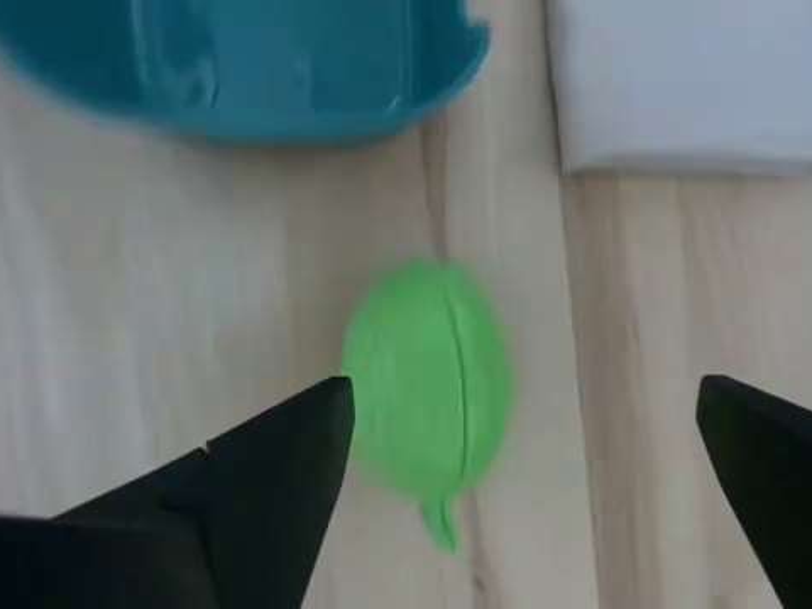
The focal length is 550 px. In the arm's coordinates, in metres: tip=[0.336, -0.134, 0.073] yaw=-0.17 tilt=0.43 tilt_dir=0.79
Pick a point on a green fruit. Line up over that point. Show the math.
Green fruit: at (423, 393)
Spot straight below the gripper: (484, 381)
Offset right in the picture ≈ -0.017 m
Offset up in the picture ≈ -0.002 m
Picture right, in the arm's axes = (cos(yaw), sin(yaw)) = (cos(-0.17), sin(-0.17)) = (0.986, -0.169)
Picture up, in the arm's axes = (-sin(yaw), cos(yaw)) = (0.169, 0.986)
Move = offset right · picture right + offset up · picture up = -0.017 · (0.986, -0.169) + (-0.002) · (0.169, 0.986) = (-0.017, 0.001) m
Goal = tip + move = (0.336, -0.134) + (-0.017, 0.001) = (0.319, -0.133) m
Length of the move = √((-0.017)² + 0.001²) = 0.017 m
Lined up before the move (within 0.02 m)? 0.017 < 0.02, so yes
